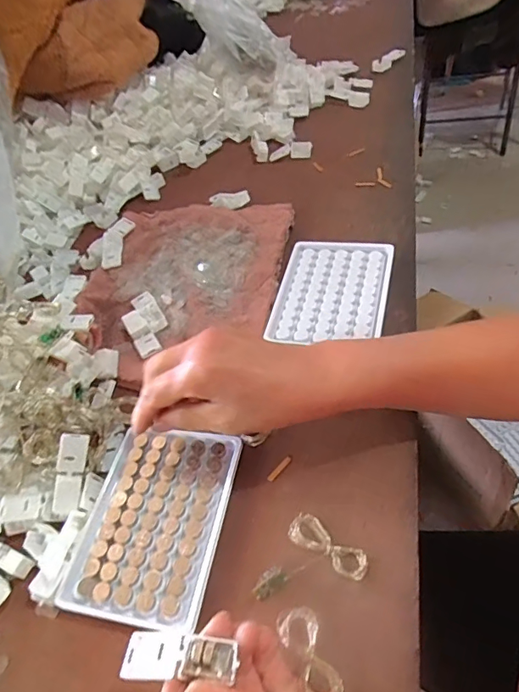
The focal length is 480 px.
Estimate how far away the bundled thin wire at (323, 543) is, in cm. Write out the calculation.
Edge pixels: (291, 521), (367, 573)
Actual span ≈ 5.7 cm
Span in the image = √((367 - 291)² + (573 - 521)²) = 92 px
Distance from the camera = focal length · actual span / span in the image = 480 · 5.7 / 92 = 29.7 cm
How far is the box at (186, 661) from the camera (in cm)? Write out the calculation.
Edge pixels: (124, 655), (239, 661)
Actual span ≈ 5.5 cm
Span in the image = √((239 - 124)² + (661 - 655)²) = 115 px
Distance from the camera = focal length · actual span / span in the image = 480 · 5.5 / 115 = 23.0 cm
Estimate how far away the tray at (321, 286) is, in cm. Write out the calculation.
Edge pixels: (276, 294), (388, 294)
Actual span ≈ 10.1 cm
Span in the image = 388 - 276 = 112 px
Distance from the camera = focal length · actual span / span in the image = 480 · 10.1 / 112 = 43.3 cm
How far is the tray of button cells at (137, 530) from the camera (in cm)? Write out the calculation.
Edge pixels: (175, 431), (125, 625)
Actual span ≈ 13.7 cm
Span in the image = √((175 - 125)² + (625 - 431)²) = 200 px
Distance from the camera = focal length · actual span / span in the image = 480 · 13.7 / 200 = 32.9 cm
